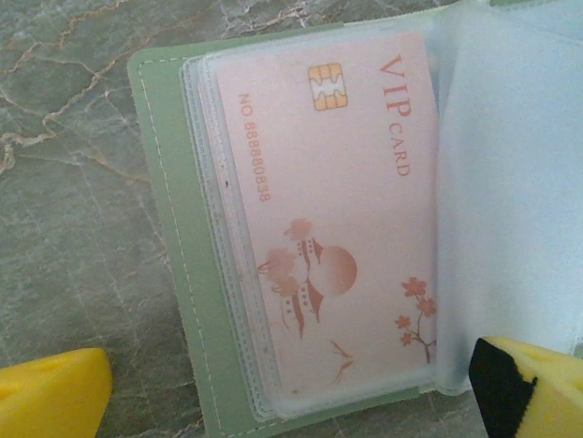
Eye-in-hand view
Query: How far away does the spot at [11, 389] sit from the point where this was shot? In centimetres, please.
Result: 6.9
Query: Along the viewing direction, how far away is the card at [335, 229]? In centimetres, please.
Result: 9.5
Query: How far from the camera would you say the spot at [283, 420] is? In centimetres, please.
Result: 10.1
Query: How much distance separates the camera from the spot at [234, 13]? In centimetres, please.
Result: 10.3
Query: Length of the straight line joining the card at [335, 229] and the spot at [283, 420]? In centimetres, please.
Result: 5.5
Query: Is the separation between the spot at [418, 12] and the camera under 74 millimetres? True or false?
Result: false
